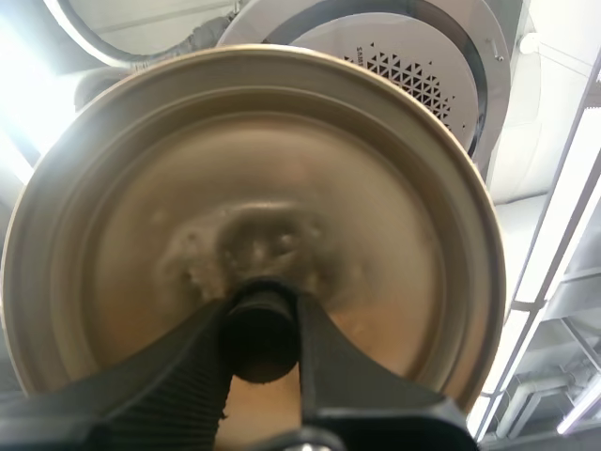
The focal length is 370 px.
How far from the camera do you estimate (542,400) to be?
3.546m

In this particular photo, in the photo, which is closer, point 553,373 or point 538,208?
point 538,208

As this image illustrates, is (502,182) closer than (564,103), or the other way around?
(564,103)

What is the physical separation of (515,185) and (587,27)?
834 millimetres

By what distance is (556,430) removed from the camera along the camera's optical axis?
3772 millimetres

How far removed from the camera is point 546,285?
71.39 inches

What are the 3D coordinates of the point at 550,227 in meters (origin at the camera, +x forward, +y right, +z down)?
(1.593, 1.072, 0.015)

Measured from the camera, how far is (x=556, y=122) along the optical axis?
1.972 m

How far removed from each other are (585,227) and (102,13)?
8.542 ft

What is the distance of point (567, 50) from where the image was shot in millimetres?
1779

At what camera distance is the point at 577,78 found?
185.1cm

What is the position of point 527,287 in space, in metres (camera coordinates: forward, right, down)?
(1.846, 1.121, 0.319)

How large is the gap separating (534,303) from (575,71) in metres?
1.208

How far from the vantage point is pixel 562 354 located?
10.276ft

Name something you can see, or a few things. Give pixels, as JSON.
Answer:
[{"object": "golden pot lid", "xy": [283, 160]}]

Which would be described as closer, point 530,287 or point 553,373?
point 530,287

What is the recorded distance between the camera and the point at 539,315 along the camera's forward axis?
1.969 metres

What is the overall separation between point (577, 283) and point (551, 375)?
195.9 cm
